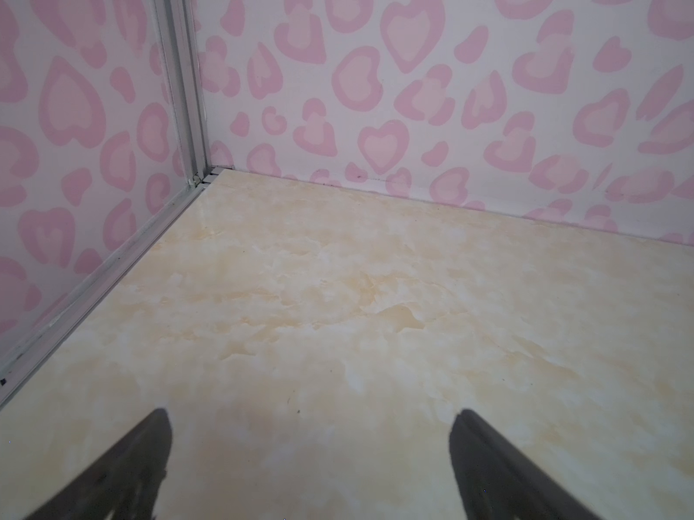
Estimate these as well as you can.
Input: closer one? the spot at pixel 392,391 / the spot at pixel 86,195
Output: The spot at pixel 392,391
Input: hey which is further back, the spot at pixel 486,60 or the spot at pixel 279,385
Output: The spot at pixel 486,60
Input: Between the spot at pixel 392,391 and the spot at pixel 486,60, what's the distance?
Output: About 385 mm
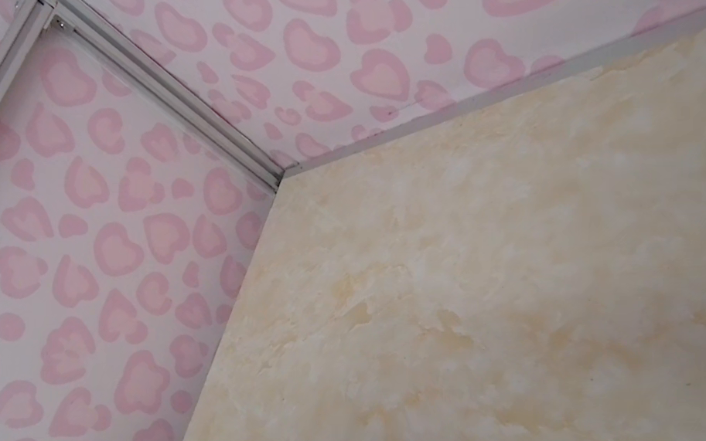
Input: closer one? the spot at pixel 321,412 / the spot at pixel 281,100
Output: The spot at pixel 321,412
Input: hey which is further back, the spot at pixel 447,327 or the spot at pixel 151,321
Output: The spot at pixel 151,321
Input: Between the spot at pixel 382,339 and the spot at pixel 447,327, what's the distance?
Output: About 73 mm
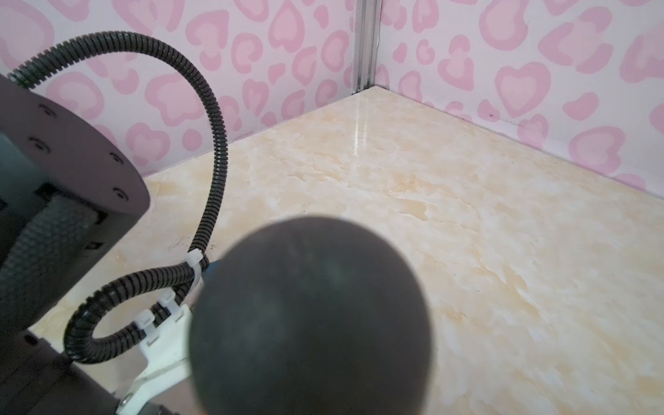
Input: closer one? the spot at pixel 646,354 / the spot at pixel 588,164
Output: The spot at pixel 646,354
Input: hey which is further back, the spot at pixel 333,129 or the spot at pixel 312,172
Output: The spot at pixel 333,129
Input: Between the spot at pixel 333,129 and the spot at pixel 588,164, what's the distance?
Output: About 355 mm
